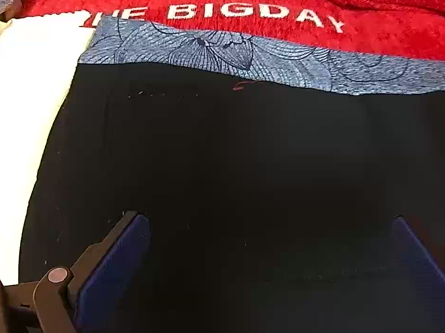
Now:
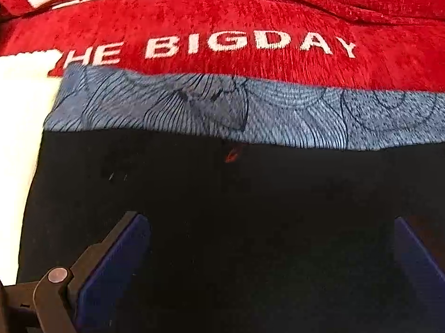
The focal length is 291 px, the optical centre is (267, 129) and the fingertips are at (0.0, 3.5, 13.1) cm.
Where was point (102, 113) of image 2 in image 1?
[133, 51]
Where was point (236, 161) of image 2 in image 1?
[241, 91]
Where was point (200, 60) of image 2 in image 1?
[214, 22]
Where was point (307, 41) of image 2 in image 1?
[302, 15]
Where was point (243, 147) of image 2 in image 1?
[247, 82]
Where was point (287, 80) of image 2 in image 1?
[284, 40]
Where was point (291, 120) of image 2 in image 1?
[286, 66]
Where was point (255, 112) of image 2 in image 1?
[258, 58]
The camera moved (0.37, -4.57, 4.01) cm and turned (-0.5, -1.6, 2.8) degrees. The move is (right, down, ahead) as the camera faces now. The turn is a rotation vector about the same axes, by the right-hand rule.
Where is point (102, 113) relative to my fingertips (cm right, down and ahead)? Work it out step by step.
In image 1: (133, 51)
Lens distortion: too large to triangulate
Depth ~ 16.2 cm
Right of the camera ~ -10.4 cm
Down from the camera ~ -1.0 cm
Offset = (right, down, depth) - fingertips = (-10.4, -1.0, 16.2) - (0.0, 3.5, 13.1) = (-10.4, -4.5, 3.1) cm
Would the fingertips close on that exact spot? no
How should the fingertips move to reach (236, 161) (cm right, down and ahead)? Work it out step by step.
In image 1: (241, 91)
Lens distortion: small
With the camera's turn undone = (241, 91) rotated by (0.5, 1.6, -2.8) degrees = (247, 90)
Disparity in y = 90 - 161 = -71 px
Pixels from centre = 90 - 129 = -39 px
Depth = (focal length * move down - pixels from centre * move ahead) / disparity = (291 * (-4.57) - (-39) * 4.01) / (-71) = (-1329.87 - (-156.39)) / (-71) = -1173.48 / (-71) = 16.5 cm
Right of the camera = (x - centre x) * depth / focal length = (236 - 267) * 16.5 / 291 = -1.8 cm
Down from the camera = (y - centre y) * depth / focal length = (161 - 129) * 16.5 / 291 = 1.8 cm
Offset = (right, down, depth) - fingertips = (-1.8, 1.8, 16.5) - (0.0, 3.5, 13.1) = (-1.8, -1.7, 3.4) cm
Would the fingertips close on that exact spot? no
